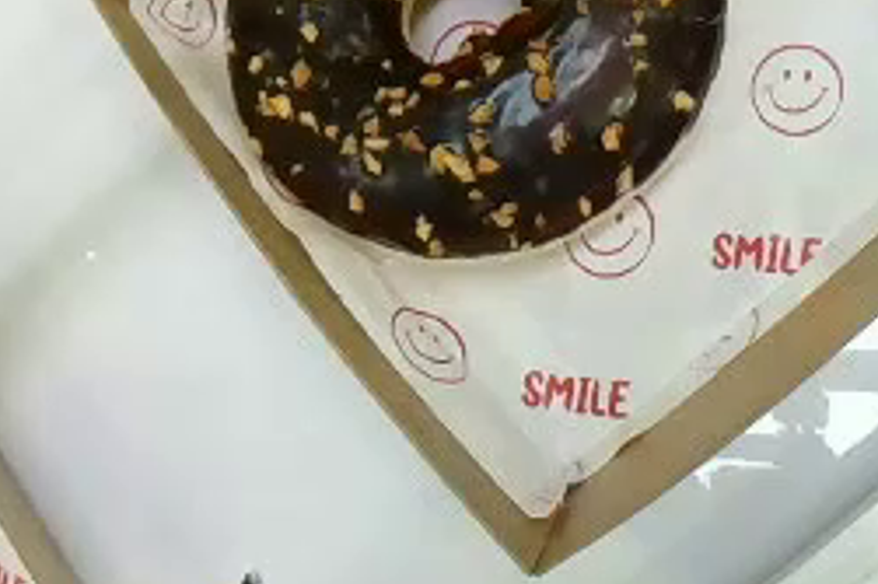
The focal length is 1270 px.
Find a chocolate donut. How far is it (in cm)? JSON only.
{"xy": [487, 152], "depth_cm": 21.1}
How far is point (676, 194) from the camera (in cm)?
24.1
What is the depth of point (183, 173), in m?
0.260
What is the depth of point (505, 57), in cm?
21.3
